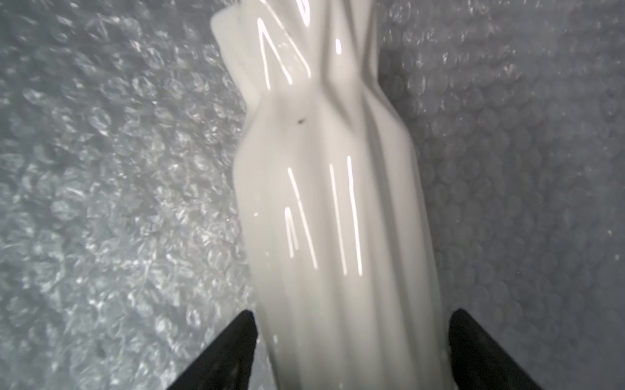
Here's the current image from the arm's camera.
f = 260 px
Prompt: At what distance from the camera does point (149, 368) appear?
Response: 13.2 centimetres

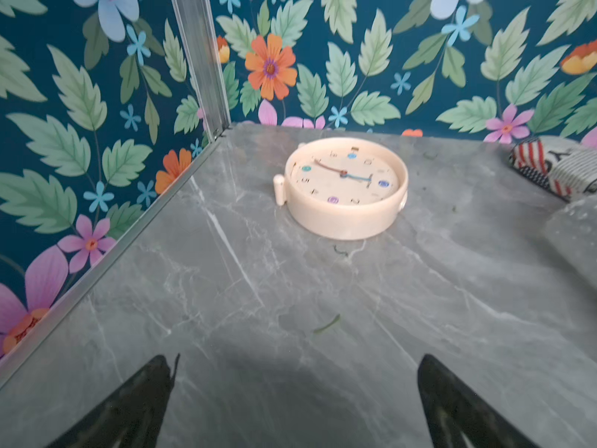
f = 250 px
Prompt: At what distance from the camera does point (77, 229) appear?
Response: 27.7 centimetres

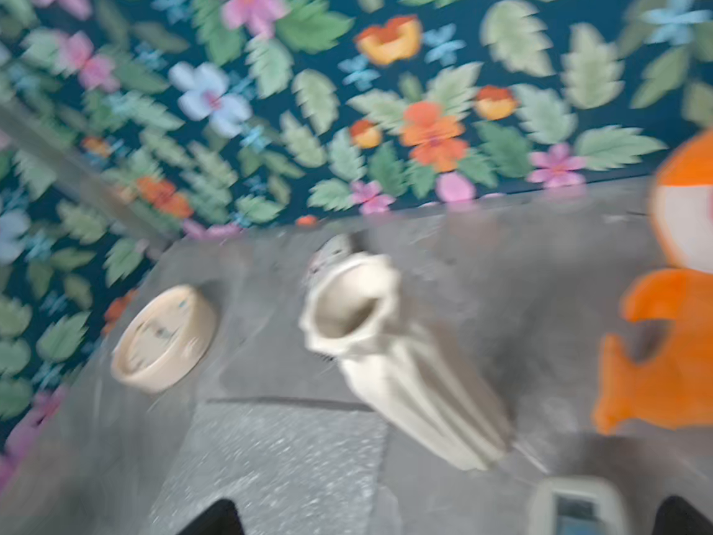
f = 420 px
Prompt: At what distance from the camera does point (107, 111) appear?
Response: 64.3 centimetres

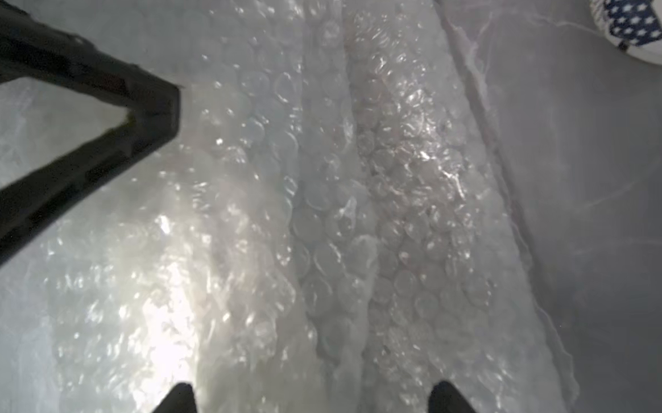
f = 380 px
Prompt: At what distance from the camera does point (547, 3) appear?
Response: 18.6 centimetres

